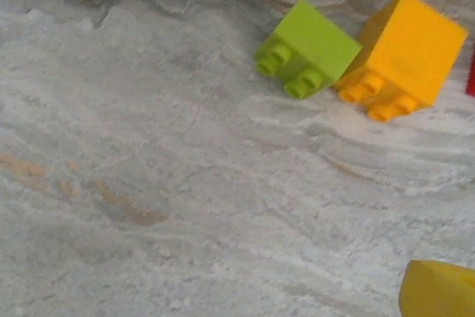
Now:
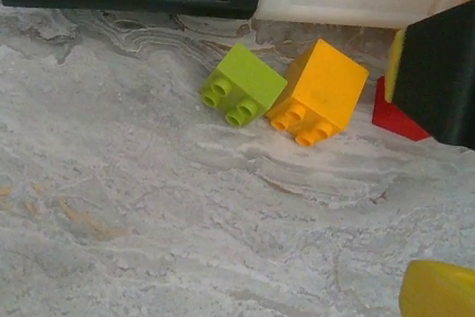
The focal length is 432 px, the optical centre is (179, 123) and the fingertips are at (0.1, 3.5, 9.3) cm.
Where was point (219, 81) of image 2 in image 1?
[277, 47]
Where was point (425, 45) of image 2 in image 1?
out of view
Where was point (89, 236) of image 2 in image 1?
[128, 220]
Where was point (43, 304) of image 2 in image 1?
[79, 291]
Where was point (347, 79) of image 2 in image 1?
[437, 41]
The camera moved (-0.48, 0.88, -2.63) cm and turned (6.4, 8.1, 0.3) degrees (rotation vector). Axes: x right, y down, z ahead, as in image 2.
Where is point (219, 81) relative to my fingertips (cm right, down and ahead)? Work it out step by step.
Match in image 1: (277, 47)
Lens distortion: small
Corrected for the turn = (277, 47) rotated by (-6.4, -8.1, -0.3) degrees = (213, 97)
Shift in y = 97 − 81 = 16 px
Pixels from centre = 97 − 123 = -26 px
Depth = (focal length × move down − pixels from centre × move ahead) / shift = (432 × 0.88 − (-26) × (-2.63)) / 16 = (380.16 − 68.38) / 16 = 311.78 / 16 = 19.5 cm
Right of the camera = (x − centre x) × depth / focal length = (219 − 179) × 19.5 / 432 = 1.8 cm
Down from the camera = (y − centre y) × depth / focal length = (81 − 123) × 19.5 / 432 = -1.9 cm
From the fingertips = (right, down, depth) − fingertips = (1.8, -1.9, 19.5) − (0.1, 3.5, 9.3) = (1.7, -5.4, 10.2) cm
Between the fingers? no
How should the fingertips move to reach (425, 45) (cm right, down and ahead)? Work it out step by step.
Match in image 1: out of view, so can't triangulate
Depth by eye ≈ 18.6 cm
Right of the camera = (x − centre x) × depth / focal length = (425 − 179) × 18.6 / 432 = 10.6 cm
Down from the camera = (y − centre y) × depth / focal length = (45 − 123) × 18.6 / 432 = -3.4 cm
From the fingertips = (right, down, depth) − fingertips = (10.6, -3.4, 18.6) − (0.1, 3.5, 9.3) = (10.5, -6.9, 9.3) cm
Between the fingers? no
